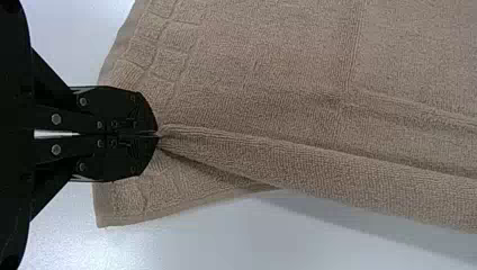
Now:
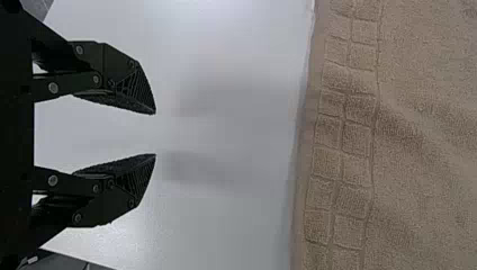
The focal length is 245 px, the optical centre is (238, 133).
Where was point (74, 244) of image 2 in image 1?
out of view
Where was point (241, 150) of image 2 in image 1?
out of view
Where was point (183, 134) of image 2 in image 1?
out of view
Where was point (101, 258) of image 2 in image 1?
out of view
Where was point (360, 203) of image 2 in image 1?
out of view
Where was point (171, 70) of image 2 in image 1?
out of view
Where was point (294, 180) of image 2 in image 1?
out of view
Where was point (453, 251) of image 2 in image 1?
out of view
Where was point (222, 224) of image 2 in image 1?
out of view
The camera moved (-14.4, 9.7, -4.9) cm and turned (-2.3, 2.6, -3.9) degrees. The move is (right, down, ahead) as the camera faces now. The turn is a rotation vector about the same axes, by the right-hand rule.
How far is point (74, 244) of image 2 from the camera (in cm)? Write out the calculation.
Match in image 1: out of view, so can't triangulate
Depth ≈ 20.3 cm
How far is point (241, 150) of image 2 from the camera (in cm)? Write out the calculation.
Match in image 1: out of view, so can't triangulate
Depth ≈ 22.6 cm
